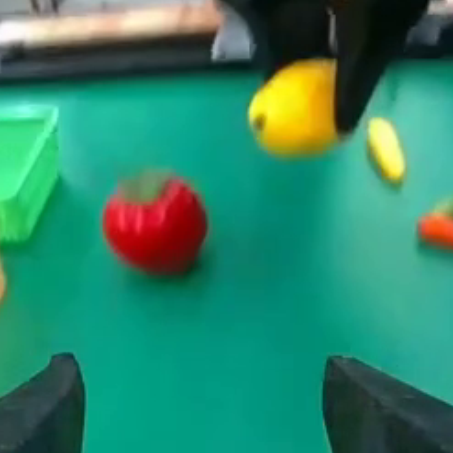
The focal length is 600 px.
Moving from the yellow lemon to the red tomato near (x=153, y=215), does the horizontal pixel coordinate increase?
Answer: no
If a tool must reach the red tomato near (x=153, y=215) from the side not facing the yellow lemon, is that left or right, from the camera's view?
Answer: left
